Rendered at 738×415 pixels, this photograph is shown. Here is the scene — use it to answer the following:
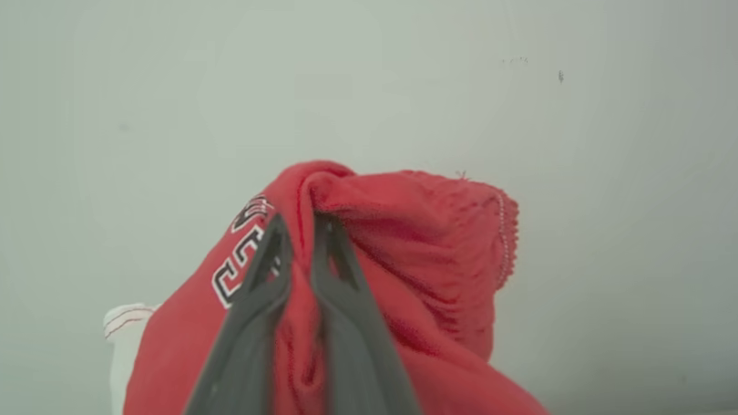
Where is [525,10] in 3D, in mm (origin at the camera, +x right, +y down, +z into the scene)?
(116, -148, 352)

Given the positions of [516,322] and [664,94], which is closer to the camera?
[664,94]

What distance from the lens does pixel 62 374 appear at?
456 millimetres

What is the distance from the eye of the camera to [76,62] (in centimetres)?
34.2

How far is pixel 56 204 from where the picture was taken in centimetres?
38.4

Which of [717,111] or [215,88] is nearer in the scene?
[215,88]

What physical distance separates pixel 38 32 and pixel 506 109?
1.304ft

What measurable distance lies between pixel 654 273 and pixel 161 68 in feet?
1.560

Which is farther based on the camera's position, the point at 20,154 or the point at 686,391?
the point at 686,391

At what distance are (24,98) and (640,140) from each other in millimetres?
531

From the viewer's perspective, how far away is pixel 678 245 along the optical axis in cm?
43.1

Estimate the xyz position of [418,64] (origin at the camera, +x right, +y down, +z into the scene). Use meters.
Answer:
(0.039, -0.113, 0.361)

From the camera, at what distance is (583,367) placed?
1.559 ft

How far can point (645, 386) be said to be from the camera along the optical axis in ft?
1.602

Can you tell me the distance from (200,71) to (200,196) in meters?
0.112

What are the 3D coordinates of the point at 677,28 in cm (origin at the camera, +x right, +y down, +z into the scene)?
(23.0, -13.4, 36.3)

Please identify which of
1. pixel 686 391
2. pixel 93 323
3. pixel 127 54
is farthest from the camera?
pixel 686 391

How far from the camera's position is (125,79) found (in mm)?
350

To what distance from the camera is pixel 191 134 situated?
370 mm

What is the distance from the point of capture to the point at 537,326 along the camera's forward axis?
0.454 meters

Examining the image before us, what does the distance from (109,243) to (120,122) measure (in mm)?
124

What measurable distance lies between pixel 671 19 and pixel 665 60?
0.030 metres

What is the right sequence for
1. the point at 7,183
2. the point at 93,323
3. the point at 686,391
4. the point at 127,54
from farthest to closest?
the point at 686,391 → the point at 93,323 → the point at 7,183 → the point at 127,54
